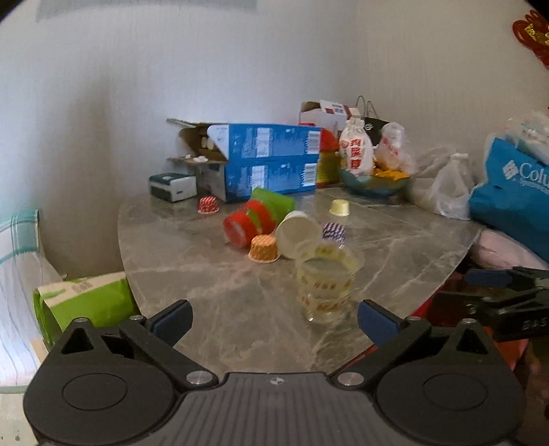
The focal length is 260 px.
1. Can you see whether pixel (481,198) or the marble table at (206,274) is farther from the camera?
pixel (481,198)
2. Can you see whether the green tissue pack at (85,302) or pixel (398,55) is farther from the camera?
pixel (398,55)
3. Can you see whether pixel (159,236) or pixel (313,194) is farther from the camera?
pixel (313,194)
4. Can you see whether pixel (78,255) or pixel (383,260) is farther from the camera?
pixel (78,255)
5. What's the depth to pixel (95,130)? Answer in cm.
57.7 centimeters
